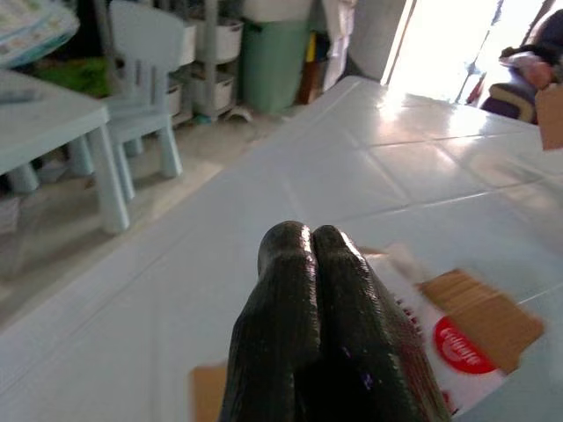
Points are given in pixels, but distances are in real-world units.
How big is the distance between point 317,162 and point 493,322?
0.209 m

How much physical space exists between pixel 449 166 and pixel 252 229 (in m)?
0.254

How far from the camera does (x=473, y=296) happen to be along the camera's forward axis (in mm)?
195

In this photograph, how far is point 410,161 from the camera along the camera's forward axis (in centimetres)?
38.2

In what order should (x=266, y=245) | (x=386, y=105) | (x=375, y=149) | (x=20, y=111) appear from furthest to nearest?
1. (x=20, y=111)
2. (x=386, y=105)
3. (x=375, y=149)
4. (x=266, y=245)

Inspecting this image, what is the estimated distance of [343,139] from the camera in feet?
1.307

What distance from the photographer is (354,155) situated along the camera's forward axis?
371 millimetres

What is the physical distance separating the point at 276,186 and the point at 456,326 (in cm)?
16.8

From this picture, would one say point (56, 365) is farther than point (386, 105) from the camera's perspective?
No

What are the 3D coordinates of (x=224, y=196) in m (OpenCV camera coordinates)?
(-0.044, -0.010, 0.274)

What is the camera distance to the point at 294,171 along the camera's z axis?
32.1cm

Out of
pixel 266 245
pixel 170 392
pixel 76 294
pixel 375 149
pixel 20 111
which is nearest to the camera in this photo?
pixel 266 245

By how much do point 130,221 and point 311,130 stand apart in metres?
1.014

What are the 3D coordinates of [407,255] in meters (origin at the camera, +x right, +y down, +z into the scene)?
(0.088, 0.032, 0.250)

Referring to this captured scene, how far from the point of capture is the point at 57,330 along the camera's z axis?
0.551 feet

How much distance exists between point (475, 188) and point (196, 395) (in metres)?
0.320

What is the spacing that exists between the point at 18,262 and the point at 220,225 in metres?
1.083

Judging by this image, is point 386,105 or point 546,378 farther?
point 386,105

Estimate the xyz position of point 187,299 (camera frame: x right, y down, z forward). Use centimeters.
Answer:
(-5.1, 4.8, 19.2)

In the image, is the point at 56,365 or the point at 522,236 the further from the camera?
the point at 522,236

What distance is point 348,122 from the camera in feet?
1.457

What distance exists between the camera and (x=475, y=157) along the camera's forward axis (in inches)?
16.38

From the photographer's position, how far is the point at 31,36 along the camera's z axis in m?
1.205
